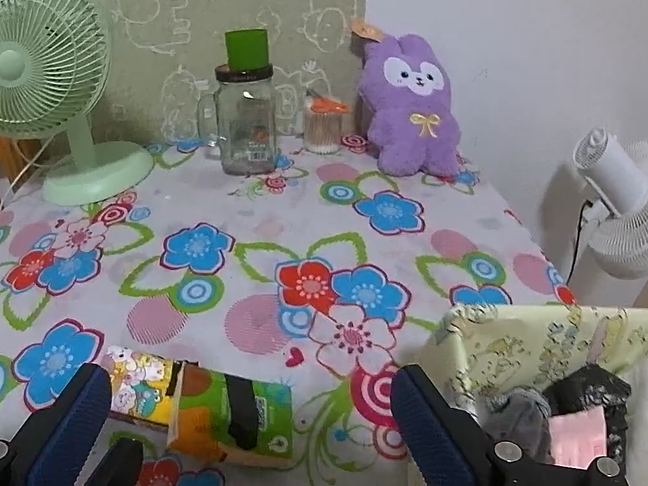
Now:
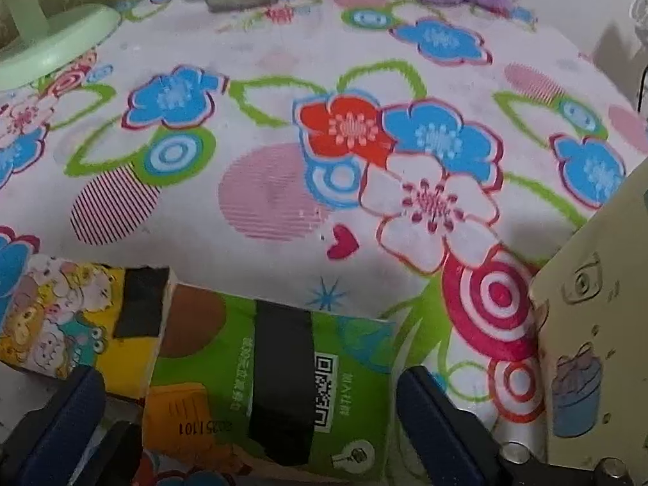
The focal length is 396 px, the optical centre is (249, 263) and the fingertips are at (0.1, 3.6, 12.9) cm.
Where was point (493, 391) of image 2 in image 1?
[375, 441]
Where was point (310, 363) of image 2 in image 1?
[254, 401]
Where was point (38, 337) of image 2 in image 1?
[117, 391]
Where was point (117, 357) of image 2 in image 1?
[167, 405]
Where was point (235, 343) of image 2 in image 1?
[219, 390]
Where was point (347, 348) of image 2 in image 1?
[268, 393]
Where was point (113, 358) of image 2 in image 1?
[165, 405]
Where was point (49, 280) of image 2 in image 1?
[123, 360]
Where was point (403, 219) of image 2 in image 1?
[333, 346]
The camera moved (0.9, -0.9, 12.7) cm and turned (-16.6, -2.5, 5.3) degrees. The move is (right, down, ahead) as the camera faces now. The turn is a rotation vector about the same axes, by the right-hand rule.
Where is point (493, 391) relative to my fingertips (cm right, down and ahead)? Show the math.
In image 1: (375, 441)
Lens distortion: too large to triangulate
Depth by eye ≈ 12.0 cm
Right of the camera ≈ 9.0 cm
Down from the camera ≈ 4.7 cm
From the fingertips = (right, down, depth) - fingertips = (9.0, 4.7, 12.0) - (0.1, 3.6, 12.9) = (8.9, 1.1, -0.9) cm
Would the fingertips close on that exact spot? no
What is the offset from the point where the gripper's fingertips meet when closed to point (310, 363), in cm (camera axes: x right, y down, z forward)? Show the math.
In image 1: (254, 401)
Lens distortion: too large to triangulate
Depth by eye ≈ 11.2 cm
Right of the camera = (x - centre x) × depth / focal length = (310 - 249) × 11.2 / 396 = 1.7 cm
Down from the camera = (y - centre y) × depth / focal length = (363 - 263) × 11.2 / 396 = 2.8 cm
From the fingertips = (right, down, depth) - fingertips = (1.7, 2.8, 11.2) - (0.1, 3.6, 12.9) = (1.6, -0.8, -1.7) cm
Would the fingertips close on that exact spot? maybe
